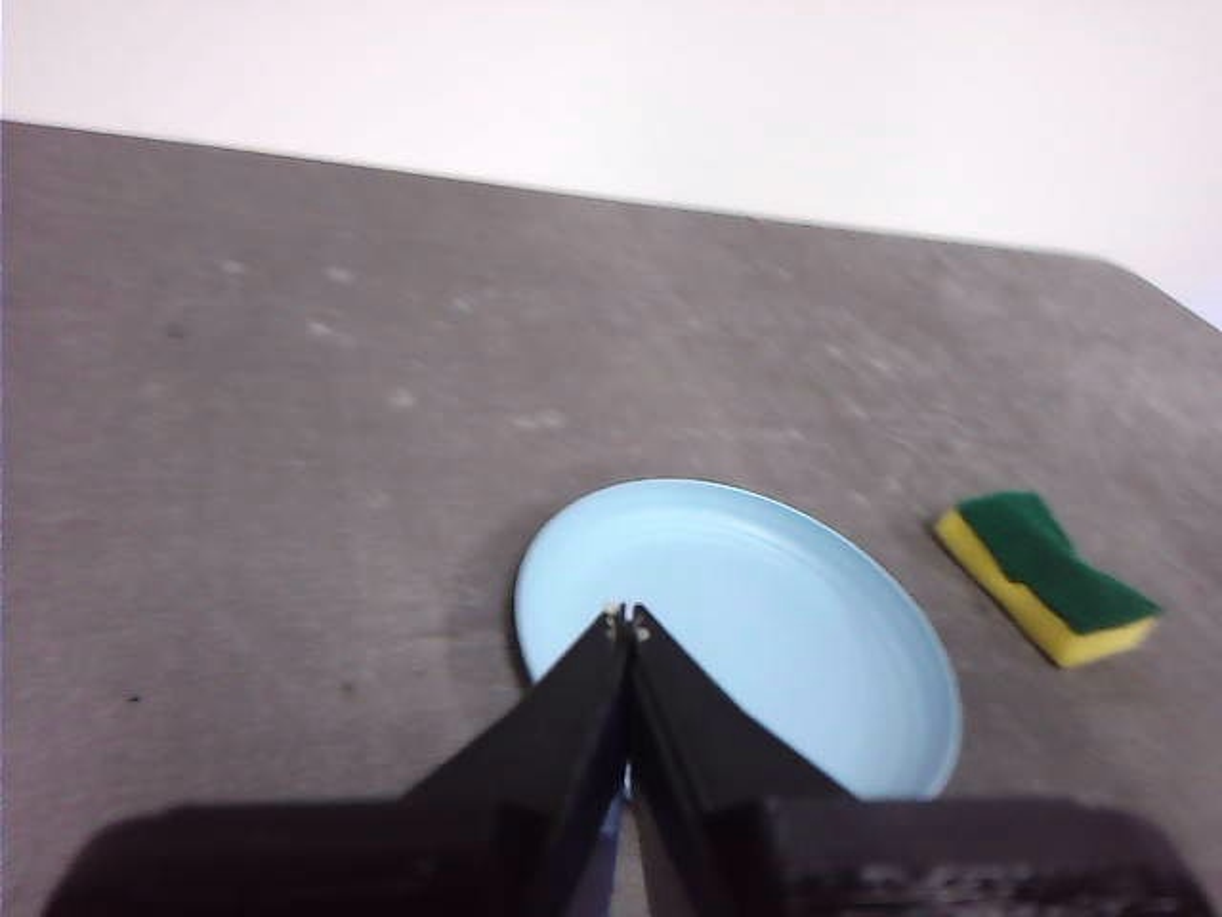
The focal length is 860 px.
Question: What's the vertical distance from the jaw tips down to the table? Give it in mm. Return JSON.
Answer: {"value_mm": 201}

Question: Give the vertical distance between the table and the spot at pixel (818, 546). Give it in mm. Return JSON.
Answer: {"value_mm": 19}

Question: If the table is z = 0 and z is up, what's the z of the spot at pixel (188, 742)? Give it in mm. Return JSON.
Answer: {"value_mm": 0}

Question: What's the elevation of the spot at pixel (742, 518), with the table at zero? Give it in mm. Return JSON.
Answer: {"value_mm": 16}

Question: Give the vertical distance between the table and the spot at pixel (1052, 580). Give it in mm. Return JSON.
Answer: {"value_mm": 32}

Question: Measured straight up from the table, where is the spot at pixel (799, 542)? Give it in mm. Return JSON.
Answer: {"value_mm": 17}

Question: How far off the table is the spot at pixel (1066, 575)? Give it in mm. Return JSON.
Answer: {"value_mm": 37}

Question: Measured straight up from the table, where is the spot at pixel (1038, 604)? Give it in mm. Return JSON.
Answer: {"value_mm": 20}

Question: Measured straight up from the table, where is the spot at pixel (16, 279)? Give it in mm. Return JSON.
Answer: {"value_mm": 0}

